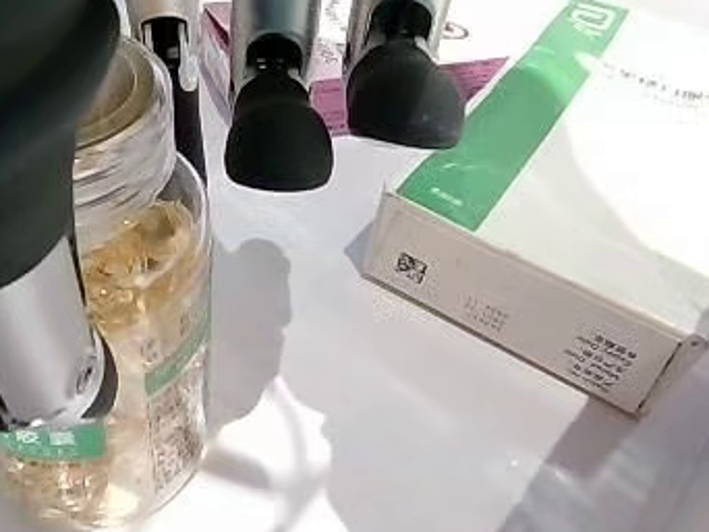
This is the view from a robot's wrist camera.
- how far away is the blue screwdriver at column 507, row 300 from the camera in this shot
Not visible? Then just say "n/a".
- n/a
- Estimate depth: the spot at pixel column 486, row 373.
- 0.188 m.
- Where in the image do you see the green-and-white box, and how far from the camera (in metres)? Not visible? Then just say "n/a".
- column 573, row 195, 0.193 m
